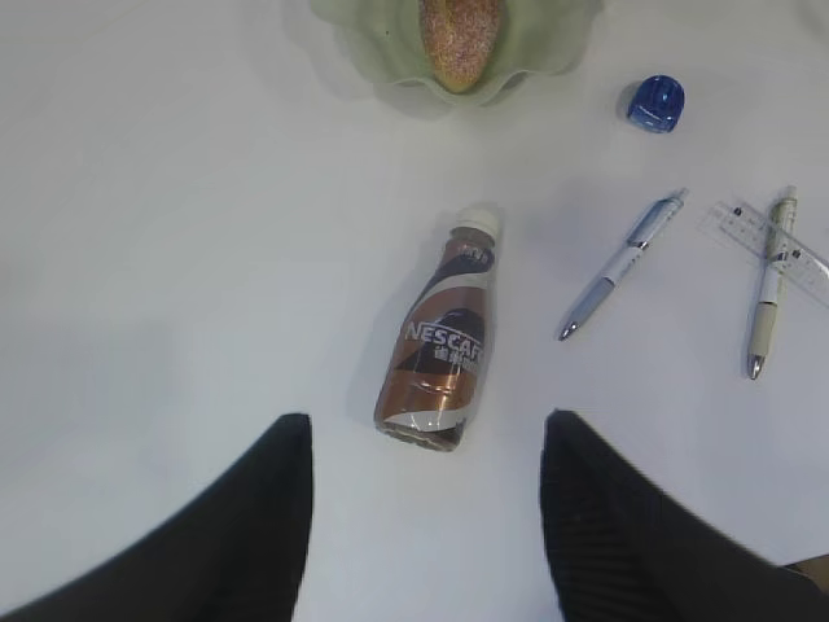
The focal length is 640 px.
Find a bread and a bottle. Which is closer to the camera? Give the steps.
Bread: at (459, 29), depth ≈ 45.9 cm
Bottle: at (428, 395), depth ≈ 38.4 cm
Comparison: 38.4 < 45.9
Closer to the camera: bottle
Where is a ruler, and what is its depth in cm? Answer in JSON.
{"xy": [738, 220], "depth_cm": 47.0}
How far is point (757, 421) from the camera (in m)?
0.43
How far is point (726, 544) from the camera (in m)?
0.08
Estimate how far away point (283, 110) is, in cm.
50.7
